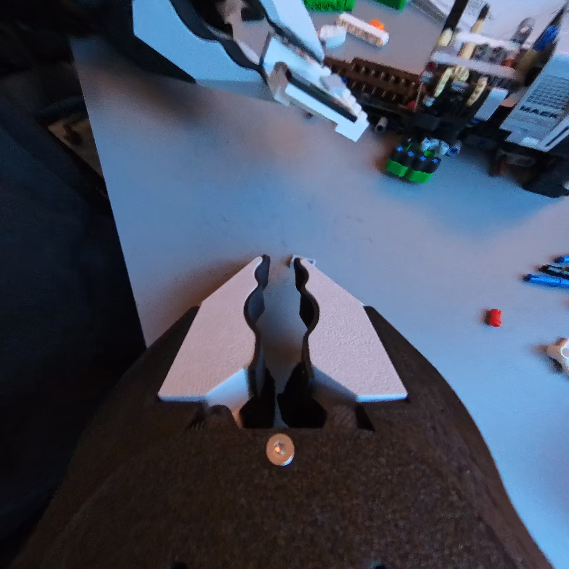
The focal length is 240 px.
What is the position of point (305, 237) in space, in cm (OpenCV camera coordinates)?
(1.5, -3.3, 17.0)

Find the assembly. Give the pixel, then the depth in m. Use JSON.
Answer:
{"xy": [327, 104], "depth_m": 0.109}

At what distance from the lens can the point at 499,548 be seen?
38mm

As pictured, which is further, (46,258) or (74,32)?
(74,32)

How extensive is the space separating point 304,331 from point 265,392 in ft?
0.139

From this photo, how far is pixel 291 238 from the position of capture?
17.1cm

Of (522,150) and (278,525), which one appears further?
(522,150)

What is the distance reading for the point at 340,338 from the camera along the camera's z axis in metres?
0.080

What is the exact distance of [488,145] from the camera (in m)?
0.173

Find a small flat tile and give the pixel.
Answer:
(293, 260)

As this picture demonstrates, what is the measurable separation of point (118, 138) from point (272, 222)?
164 millimetres

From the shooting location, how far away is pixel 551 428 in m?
0.126

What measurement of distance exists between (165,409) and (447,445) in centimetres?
6.7

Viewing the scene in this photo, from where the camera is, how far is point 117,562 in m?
0.037

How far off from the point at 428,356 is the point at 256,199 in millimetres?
156

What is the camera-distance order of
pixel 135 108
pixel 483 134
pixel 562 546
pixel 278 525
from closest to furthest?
1. pixel 278 525
2. pixel 562 546
3. pixel 483 134
4. pixel 135 108

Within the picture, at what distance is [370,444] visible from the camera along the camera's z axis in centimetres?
5.0

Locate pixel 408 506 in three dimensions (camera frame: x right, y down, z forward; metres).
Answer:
(0.022, 0.039, 0.042)

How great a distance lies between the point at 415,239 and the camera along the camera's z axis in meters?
0.164
